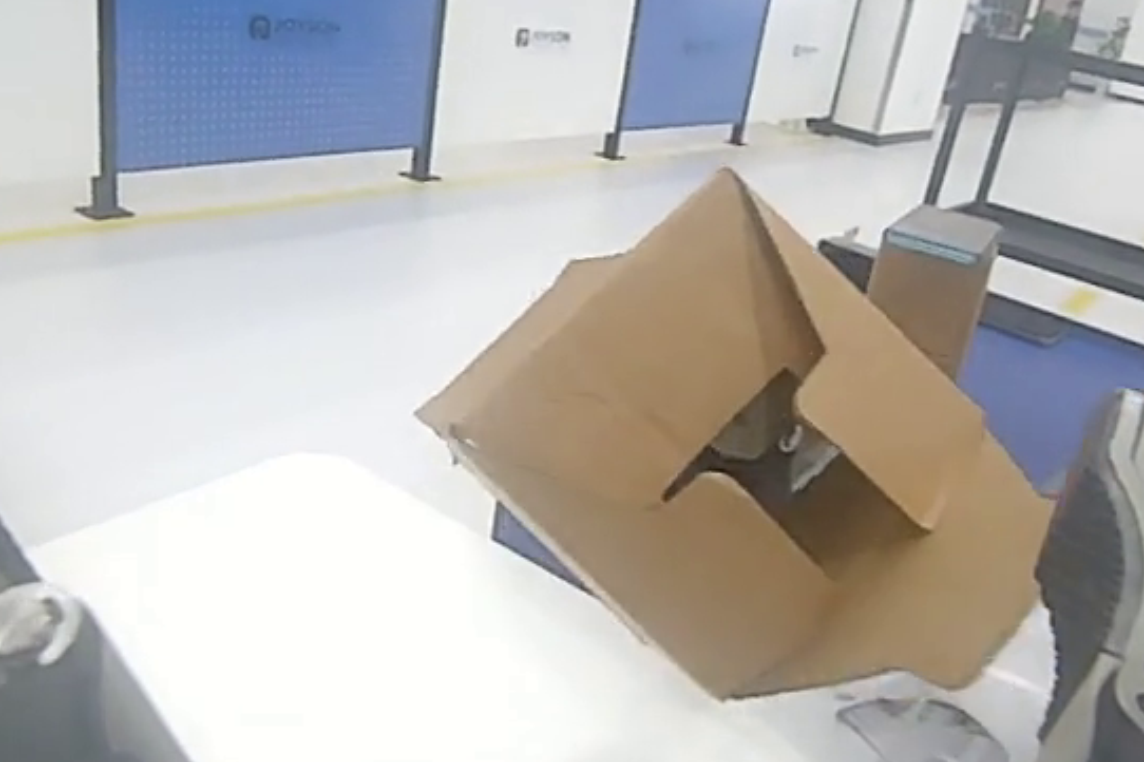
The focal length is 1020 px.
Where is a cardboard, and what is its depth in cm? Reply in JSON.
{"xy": [929, 281], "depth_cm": 75.4}
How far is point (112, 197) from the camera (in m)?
3.387
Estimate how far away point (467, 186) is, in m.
4.496
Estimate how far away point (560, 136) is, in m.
4.932
